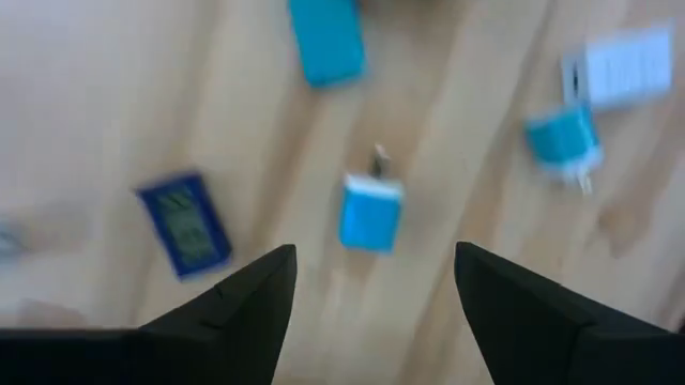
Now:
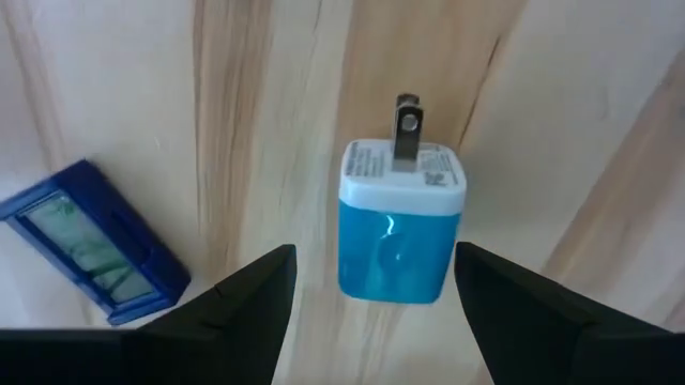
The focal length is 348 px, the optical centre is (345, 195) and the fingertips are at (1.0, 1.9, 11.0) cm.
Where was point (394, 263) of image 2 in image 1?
[368, 224]
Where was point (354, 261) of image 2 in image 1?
[348, 221]
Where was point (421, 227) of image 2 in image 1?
[382, 206]
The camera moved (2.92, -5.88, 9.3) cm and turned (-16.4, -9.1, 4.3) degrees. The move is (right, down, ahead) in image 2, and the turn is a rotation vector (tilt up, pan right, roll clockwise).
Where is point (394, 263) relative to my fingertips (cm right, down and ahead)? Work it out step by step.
Match in image 1: (368, 224)
Lens distortion: small
Without the rotation = (368, 224) rotated by (16.4, 9.1, -4.3) degrees = (424, 119)
Disparity in y = 119 − 263 = -144 px
Pixels from centre = 119 − 195 = -76 px
Depth = (focal length × move down − pixels from centre × move ahead) ÷ disparity = (348 × (-5.88) − (-76) × 9.3) ÷ (-144) = (-2046.24 − (-706.8)) ÷ (-144) = -1339.44 ÷ (-144) = 9.3 cm
Right of the camera = (x − centre x) × depth ÷ focal length = (394 − 345) × 9.3 ÷ 348 = 1.3 cm
Down from the camera = (y − centre y) × depth ÷ focal length = (263 − 195) × 9.3 ÷ 348 = 1.8 cm
Offset = (right, down, depth) − fingertips = (1.3, 1.8, 9.3) − (1.0, 1.9, 11.0) = (0.3, -0.1, -1.7) cm
Is that point where the fingertips would close? yes
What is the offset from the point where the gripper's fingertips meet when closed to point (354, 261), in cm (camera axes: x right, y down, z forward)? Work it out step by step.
Match in image 1: (348, 221)
Lens distortion: small
Without the rotation = (348, 221) rotated by (16.4, 9.1, -4.3) degrees = (403, 117)
Disparity in y = 117 − 261 = -144 px
Pixels from centre = 117 − 195 = -78 px
Depth = (focal length × move down − pixels from centre × move ahead) ÷ disparity = (348 × (-5.88) − (-78) × 9.3) ÷ (-144) = (-2046.24 − (-725.4)) ÷ (-144) = -1320.84 ÷ (-144) = 9.2 cm
Right of the camera = (x − centre x) × depth ÷ focal length = (354 − 345) × 9.2 ÷ 348 = 0.2 cm
Down from the camera = (y − centre y) × depth ÷ focal length = (261 − 195) × 9.2 ÷ 348 = 1.7 cm
Offset = (right, down, depth) − fingertips = (0.2, 1.7, 9.2) − (1.0, 1.9, 11.0) = (-0.8, -0.2, -1.8) cm
Is that point where the fingertips would close? yes
